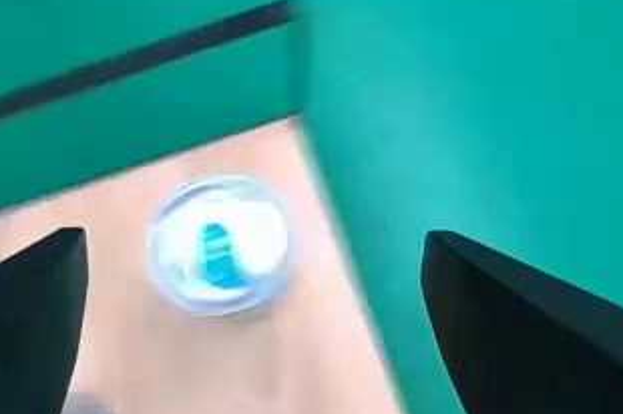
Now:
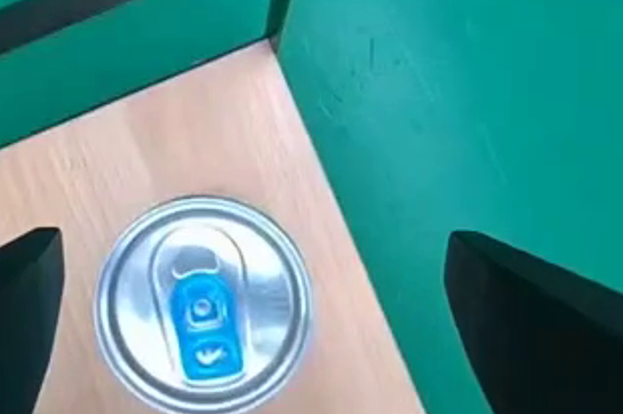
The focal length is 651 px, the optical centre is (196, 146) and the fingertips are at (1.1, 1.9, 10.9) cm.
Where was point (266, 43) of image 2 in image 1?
[290, 120]
